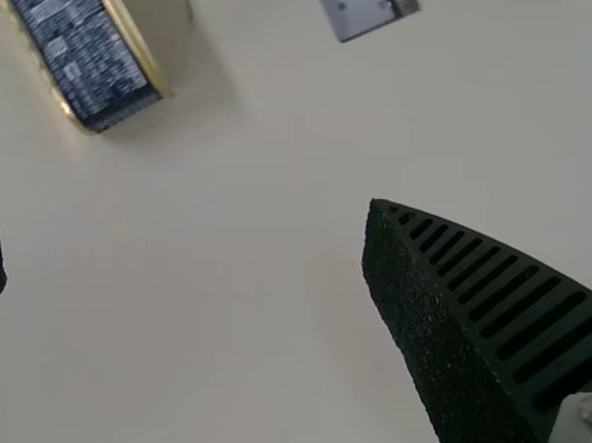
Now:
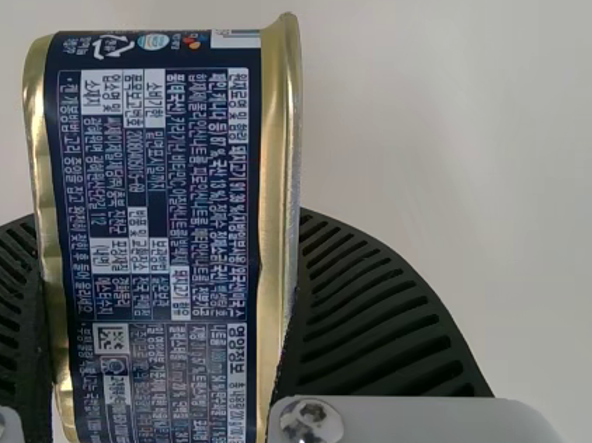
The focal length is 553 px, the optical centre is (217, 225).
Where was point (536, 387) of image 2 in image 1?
hidden
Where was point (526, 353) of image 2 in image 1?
hidden
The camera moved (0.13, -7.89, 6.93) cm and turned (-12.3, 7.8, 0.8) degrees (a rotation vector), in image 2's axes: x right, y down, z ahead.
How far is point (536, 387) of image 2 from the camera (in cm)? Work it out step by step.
Match in image 1: hidden, so can't triangulate
Depth ≈ 28.3 cm
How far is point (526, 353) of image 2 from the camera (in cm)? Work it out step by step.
Match in image 1: hidden, so can't triangulate
Depth ≈ 27.7 cm
